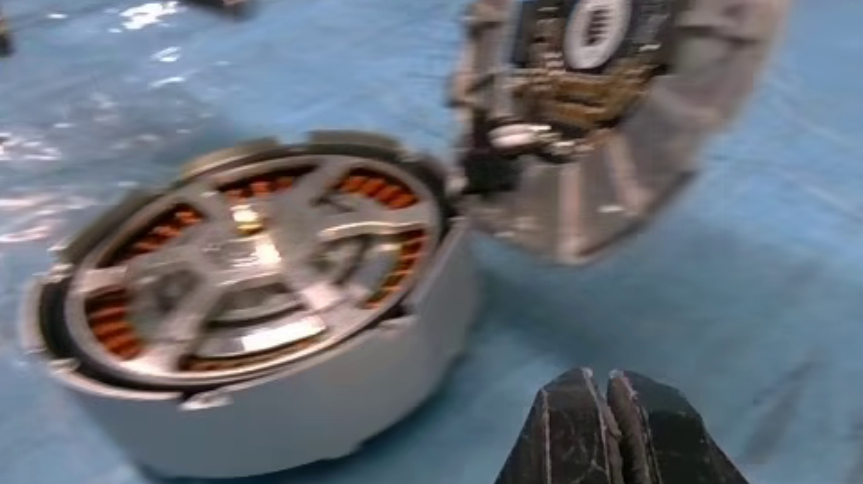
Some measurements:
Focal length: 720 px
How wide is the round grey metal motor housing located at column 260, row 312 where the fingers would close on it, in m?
0.084 m
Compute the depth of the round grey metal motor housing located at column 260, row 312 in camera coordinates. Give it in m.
0.139 m
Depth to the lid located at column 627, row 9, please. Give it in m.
0.126 m
